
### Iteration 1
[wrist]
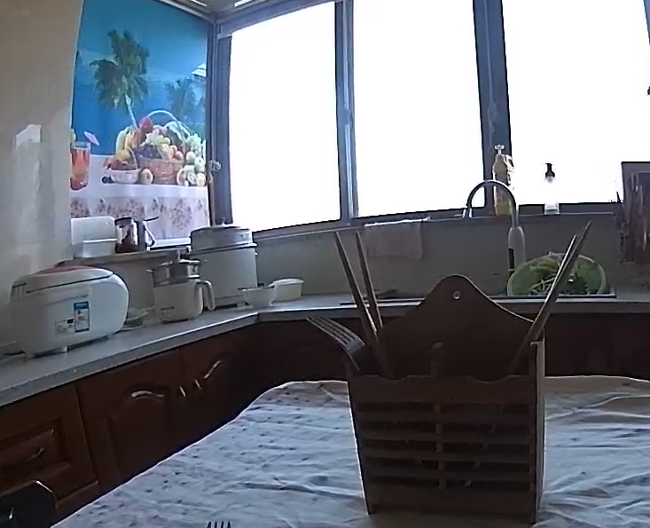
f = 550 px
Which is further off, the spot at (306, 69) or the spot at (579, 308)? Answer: The spot at (306, 69)
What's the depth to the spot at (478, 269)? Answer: 192 cm
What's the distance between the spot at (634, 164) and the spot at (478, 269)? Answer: 67 cm
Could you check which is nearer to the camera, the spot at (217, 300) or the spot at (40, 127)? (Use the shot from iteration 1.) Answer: The spot at (40, 127)

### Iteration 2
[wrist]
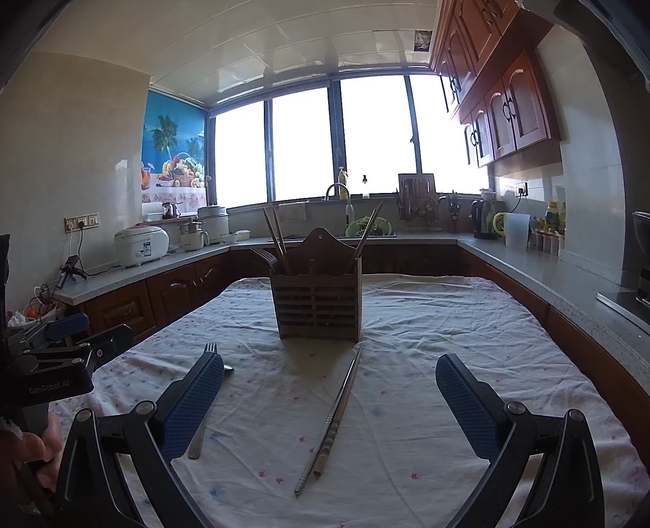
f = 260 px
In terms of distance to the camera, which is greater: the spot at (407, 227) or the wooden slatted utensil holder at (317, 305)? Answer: The spot at (407, 227)
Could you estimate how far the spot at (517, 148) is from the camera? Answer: 85 cm
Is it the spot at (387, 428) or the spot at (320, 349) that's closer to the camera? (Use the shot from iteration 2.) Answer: The spot at (387, 428)
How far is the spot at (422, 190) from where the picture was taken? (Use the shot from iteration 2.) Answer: 162 cm
